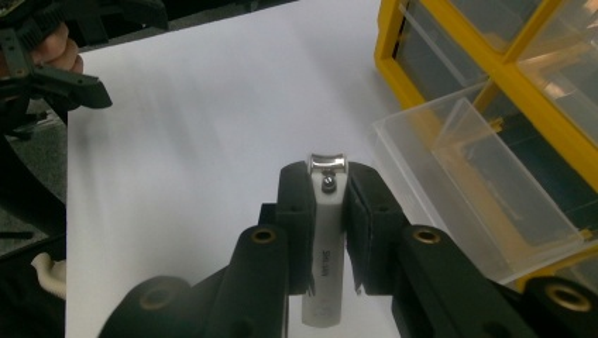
| true distance pixel (44,306) to pixel (394,30) | 0.488 m |
| the white nail clipper at (325,233) distance from viewpoint | 0.090 m |
| real distance pixel (55,221) to pixel (512,85) | 0.638 m |
| pixel (55,221) depth from viewpoint | 0.503 m |
| real distance pixel (556,45) to the white nail clipper at (325,233) | 0.190 m |
| which farther pixel (477,158) or pixel (44,306) | pixel (44,306) |
